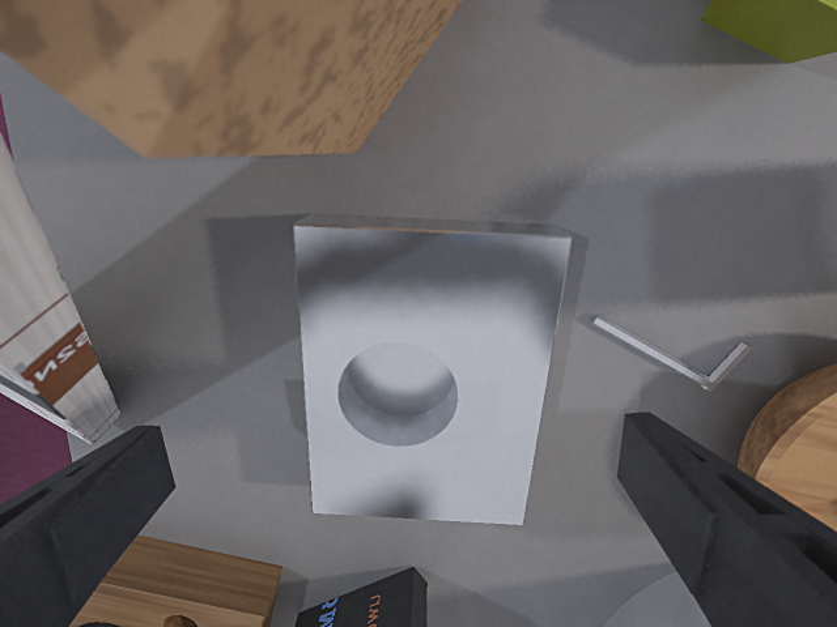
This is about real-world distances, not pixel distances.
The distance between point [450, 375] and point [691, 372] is 7.3 cm.
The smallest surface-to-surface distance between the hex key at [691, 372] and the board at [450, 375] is 1.5 cm.
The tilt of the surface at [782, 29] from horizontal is 90°.
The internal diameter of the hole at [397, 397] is 3.3 cm.
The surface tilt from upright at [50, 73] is 90°.
